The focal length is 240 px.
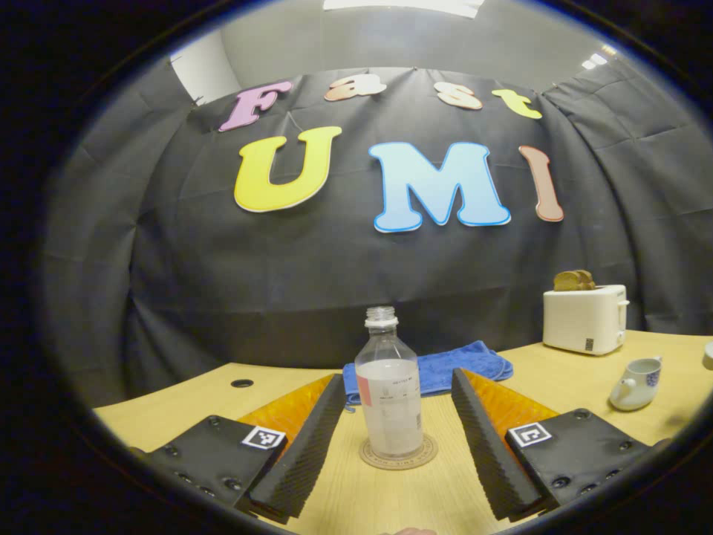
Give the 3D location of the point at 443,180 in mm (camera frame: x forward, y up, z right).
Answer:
(562, 264, 222)

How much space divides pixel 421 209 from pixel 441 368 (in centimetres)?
42.5

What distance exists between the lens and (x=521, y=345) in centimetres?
50.7

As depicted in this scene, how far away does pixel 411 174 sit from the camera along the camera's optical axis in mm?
570

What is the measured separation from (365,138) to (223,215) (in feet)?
1.596

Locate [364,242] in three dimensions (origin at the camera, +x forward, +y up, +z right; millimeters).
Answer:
(561, 67, 18)

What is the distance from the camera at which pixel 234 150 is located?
0.656 meters

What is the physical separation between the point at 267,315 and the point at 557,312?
74.0 cm

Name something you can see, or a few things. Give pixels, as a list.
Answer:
- round coaster (399, 463)
- counter (584, 383)
- water bottle (389, 397)

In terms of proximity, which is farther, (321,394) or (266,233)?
(266,233)

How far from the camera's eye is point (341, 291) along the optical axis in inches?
21.85

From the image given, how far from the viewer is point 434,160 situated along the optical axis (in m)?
0.579

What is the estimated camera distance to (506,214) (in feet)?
1.776

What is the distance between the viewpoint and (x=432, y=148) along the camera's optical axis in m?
0.586

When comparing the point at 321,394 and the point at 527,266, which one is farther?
the point at 527,266

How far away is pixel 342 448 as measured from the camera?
0.228 metres

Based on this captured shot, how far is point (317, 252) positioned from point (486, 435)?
1.784ft

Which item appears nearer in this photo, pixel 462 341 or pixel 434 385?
pixel 434 385
